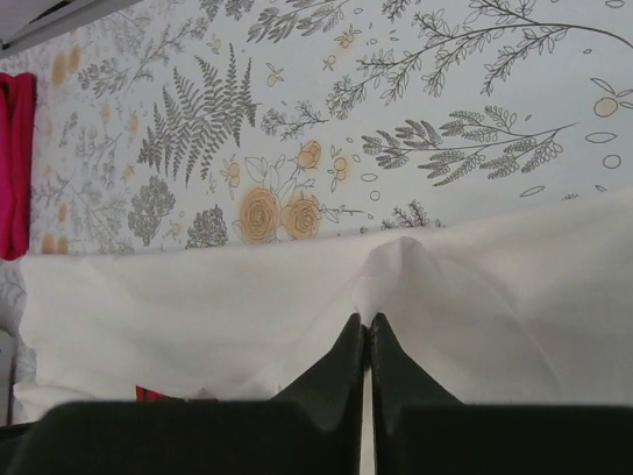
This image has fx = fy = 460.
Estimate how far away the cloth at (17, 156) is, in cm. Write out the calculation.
True size ≈ 21.3 cm
Edges: (17, 76), (17, 257)
Size in the image = 257 - 76 = 181 px
Distance = focal length * true size / size in the image = 460 * 21.3 / 181 = 54.1 cm
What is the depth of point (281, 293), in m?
0.28
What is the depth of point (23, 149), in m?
0.54
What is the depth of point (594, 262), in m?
0.18
